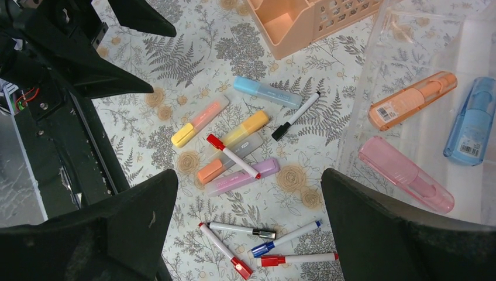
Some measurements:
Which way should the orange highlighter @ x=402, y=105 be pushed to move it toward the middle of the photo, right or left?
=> Left
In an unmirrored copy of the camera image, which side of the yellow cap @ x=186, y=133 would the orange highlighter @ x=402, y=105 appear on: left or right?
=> Right
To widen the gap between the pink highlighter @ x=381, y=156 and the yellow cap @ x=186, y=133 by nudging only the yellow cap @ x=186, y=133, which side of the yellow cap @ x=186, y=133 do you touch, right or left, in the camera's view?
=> Right
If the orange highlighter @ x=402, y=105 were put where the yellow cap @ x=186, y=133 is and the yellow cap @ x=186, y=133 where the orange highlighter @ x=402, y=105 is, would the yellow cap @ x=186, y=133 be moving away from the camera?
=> No
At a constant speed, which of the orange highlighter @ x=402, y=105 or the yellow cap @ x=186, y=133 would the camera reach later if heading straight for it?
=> The yellow cap
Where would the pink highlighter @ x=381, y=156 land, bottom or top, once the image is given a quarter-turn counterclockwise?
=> Top
